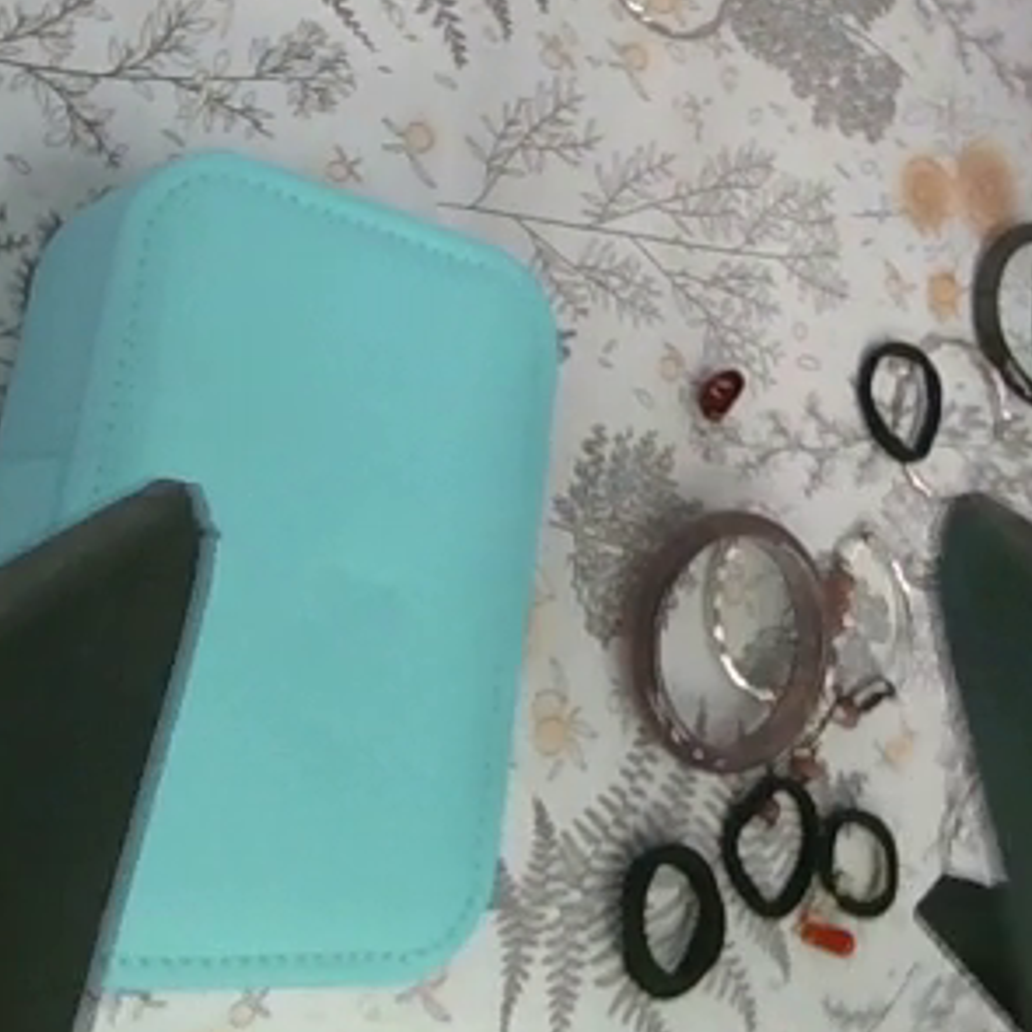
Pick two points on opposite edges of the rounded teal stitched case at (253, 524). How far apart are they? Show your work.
Physical size: about 15.5 cm
Edges: (192, 988), (299, 180)
Apparent size = sqrt((299 - 192)^2 + (988 - 180)^2) = 815 px
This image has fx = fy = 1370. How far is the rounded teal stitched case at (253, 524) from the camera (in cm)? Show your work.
Depth = focal length * physical size / apparent size = 1370 * 15.5 / 815 = 26.1 cm
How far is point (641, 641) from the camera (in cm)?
38.8
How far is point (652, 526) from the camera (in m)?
0.405
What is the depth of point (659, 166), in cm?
42.2
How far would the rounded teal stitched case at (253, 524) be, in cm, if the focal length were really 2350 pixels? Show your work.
Depth = focal length * physical size / apparent size = 2350 * 15.5 / 815 = 44.7 cm
